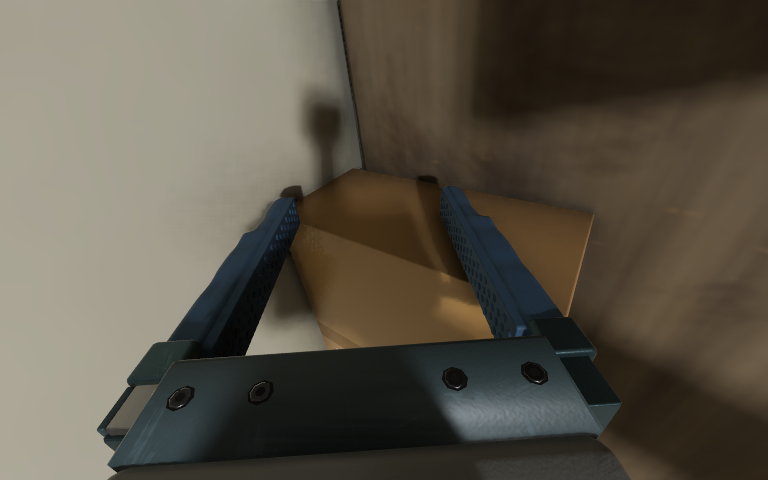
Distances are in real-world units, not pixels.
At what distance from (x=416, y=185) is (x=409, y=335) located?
0.10m

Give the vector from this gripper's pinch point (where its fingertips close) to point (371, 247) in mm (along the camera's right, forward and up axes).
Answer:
(2, -14, -24)

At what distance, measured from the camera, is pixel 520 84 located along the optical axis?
14.4 cm

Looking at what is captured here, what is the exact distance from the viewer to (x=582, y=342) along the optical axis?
7.1 cm

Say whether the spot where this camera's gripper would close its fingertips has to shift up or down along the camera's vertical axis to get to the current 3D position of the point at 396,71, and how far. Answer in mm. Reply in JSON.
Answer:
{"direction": "up", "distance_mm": 82}

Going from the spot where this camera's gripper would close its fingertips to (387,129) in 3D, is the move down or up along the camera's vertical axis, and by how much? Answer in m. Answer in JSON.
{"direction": "up", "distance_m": 0.057}

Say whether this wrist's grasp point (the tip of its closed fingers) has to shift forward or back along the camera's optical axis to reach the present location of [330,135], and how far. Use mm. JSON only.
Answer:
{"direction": "forward", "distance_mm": 47}

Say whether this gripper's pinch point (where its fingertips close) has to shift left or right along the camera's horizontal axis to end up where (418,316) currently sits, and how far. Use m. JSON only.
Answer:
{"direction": "right", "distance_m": 0.028}

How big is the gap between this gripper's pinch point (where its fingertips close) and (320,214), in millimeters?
37

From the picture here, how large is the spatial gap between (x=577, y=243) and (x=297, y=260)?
0.565 feet

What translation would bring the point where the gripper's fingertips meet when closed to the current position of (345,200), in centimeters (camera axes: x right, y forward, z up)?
(-1.7, 3.1, 0.7)

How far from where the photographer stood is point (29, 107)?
10.0 cm

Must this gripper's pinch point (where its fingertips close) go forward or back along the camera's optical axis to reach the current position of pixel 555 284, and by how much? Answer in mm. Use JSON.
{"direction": "back", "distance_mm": 48}

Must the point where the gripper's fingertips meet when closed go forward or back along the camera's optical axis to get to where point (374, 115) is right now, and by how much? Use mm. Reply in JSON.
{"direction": "forward", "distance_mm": 36}

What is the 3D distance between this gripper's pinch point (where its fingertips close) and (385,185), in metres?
0.05

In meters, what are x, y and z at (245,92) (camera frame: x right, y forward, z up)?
(-0.074, 0.157, 0.079)

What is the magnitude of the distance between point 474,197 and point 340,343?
166 millimetres

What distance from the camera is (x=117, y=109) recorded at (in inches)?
4.66

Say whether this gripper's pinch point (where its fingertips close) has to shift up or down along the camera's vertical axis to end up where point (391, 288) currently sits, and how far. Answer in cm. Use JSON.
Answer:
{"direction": "down", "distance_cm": 4.7}

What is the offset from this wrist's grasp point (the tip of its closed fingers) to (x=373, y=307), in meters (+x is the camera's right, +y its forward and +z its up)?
(0.002, 0.018, -0.062)
